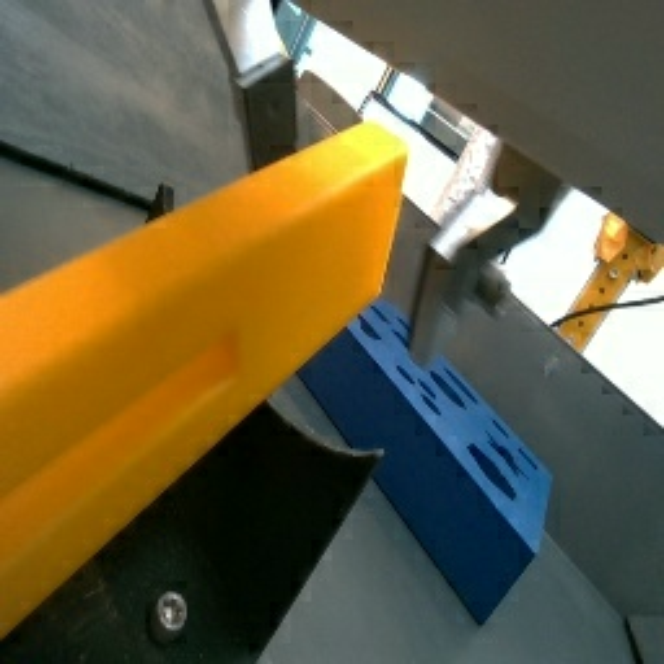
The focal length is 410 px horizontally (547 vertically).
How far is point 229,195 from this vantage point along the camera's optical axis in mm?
104

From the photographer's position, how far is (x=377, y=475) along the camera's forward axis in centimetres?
28.6

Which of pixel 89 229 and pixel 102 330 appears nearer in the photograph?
pixel 102 330

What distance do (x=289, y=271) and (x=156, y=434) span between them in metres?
0.047

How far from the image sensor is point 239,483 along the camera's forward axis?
141 millimetres

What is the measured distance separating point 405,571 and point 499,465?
12.2 cm

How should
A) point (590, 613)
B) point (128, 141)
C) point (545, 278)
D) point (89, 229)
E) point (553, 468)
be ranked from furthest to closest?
point (545, 278), point (553, 468), point (590, 613), point (128, 141), point (89, 229)

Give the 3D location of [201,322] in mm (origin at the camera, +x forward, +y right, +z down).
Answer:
(96, -29, -2)

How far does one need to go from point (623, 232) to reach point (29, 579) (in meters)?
0.618

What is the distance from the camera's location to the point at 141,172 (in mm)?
348

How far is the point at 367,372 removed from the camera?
29.5 cm

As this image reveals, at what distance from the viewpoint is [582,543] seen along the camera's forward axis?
1.463ft

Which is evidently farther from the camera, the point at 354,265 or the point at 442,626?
the point at 442,626

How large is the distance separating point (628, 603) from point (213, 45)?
25.22 inches

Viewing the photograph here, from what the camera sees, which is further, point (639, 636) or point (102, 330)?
point (639, 636)

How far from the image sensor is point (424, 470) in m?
0.269

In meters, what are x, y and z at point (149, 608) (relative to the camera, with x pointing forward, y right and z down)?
(0.122, -0.054, 0.063)

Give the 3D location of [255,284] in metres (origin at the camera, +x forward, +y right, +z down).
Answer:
(0.105, -0.018, -0.009)

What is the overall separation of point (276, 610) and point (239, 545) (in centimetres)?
2.0

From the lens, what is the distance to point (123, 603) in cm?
11.9

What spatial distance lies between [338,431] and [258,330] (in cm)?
20.0

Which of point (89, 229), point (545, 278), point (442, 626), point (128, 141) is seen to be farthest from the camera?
point (545, 278)

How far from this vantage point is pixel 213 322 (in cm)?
10.0
